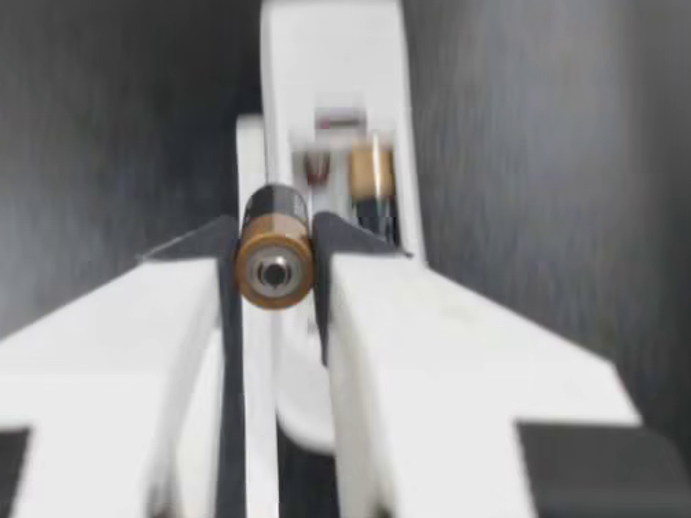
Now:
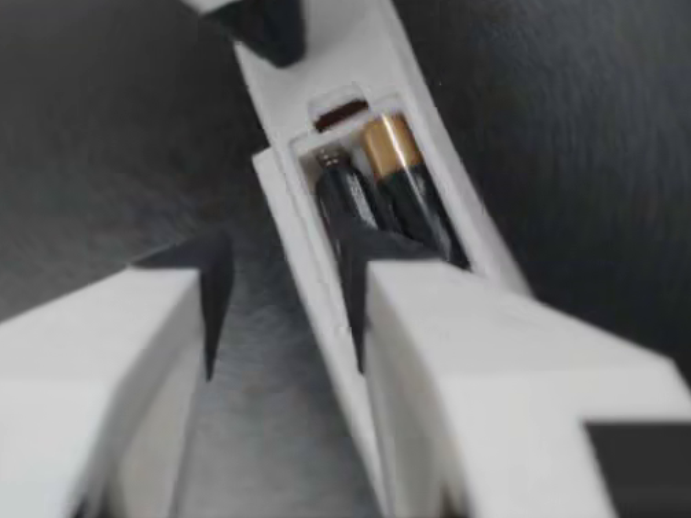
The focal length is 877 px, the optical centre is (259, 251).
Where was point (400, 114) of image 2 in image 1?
[390, 149]
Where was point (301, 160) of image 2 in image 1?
[293, 154]
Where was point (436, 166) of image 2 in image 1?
[404, 201]
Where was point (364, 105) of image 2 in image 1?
[362, 126]
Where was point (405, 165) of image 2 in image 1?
[379, 193]
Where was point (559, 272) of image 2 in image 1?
hidden
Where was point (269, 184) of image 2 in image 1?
[244, 159]
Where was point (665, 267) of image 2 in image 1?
hidden
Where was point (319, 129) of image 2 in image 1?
[316, 131]
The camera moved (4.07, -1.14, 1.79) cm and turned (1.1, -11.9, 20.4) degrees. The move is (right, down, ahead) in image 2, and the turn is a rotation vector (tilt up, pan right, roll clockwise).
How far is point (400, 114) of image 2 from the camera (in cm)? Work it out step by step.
In image 1: (390, 149)
Lens distortion: small
Without the rotation = (390, 149) rotated by (-1.1, 11.9, -20.4) degrees = (536, 87)
Disparity in x = 536 − 400 = 136 px
Pixels from centre = 536 − 259 = 277 px
Depth = (focal length × move right − pixels from centre × move ahead) ÷ disparity = (877 × 4.07 − 277 × 1.79) ÷ 136 = (3569.39 − 495.83) ÷ 136 = 3073.56 ÷ 136 = 22.6 cm
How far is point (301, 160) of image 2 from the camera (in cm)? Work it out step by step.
In image 1: (293, 154)
Lens distortion: small
Without the rotation = (293, 154) rotated by (-1.1, 11.9, -20.4) degrees = (441, 130)
Disparity in x = 441 − 301 = 140 px
Pixels from centre = 441 − 259 = 182 px
Depth = (focal length × move right − pixels from centre × move ahead) ÷ disparity = (877 × 4.07 − 182 × 1.79) ÷ 140 = (3569.39 − 325.78) ÷ 140 = 3243.61 ÷ 140 = 23.2 cm
